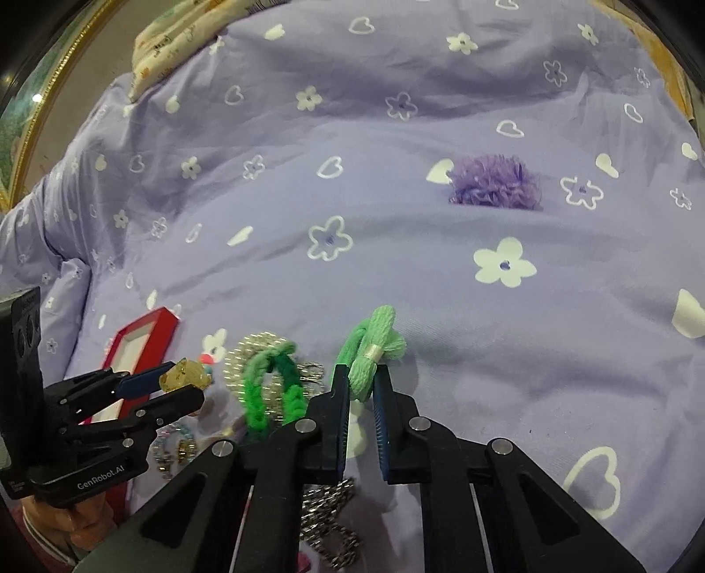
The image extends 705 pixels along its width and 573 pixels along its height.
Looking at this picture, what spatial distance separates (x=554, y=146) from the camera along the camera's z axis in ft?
0.741

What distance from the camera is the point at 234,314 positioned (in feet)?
0.760

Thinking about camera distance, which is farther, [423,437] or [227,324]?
[227,324]

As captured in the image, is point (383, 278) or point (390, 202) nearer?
point (383, 278)

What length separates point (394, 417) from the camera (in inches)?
3.29

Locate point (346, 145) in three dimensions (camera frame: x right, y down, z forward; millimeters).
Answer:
(-17, -211, 322)

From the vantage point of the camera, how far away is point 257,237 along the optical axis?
0.287 meters

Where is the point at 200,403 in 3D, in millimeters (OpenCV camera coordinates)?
(-107, 68, 152)

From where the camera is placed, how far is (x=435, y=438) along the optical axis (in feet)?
0.227

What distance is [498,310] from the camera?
0.141 meters

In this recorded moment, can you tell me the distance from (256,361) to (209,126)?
44.9 centimetres

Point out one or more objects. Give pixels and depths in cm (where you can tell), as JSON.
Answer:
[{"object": "clip", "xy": [185, 374], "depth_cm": 15.6}, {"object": "light green hair tie", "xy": [375, 348]}]

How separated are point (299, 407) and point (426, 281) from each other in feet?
0.365

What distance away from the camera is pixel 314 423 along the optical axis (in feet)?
0.253

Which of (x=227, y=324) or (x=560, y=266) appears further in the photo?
(x=227, y=324)

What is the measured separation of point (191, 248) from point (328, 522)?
0.394 m

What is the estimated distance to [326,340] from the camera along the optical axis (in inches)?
6.98

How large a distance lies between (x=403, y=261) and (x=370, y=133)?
234 mm
